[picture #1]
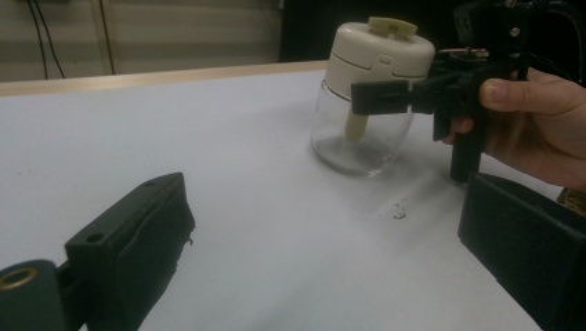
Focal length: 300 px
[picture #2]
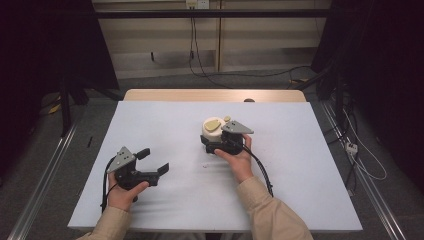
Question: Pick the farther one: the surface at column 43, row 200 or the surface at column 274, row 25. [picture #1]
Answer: the surface at column 274, row 25

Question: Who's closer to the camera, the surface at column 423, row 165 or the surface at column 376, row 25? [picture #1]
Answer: the surface at column 376, row 25

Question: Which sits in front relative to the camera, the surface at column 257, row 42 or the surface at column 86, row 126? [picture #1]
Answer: the surface at column 86, row 126

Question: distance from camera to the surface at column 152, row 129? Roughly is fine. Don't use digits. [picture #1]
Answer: two hundred eighty-one millimetres

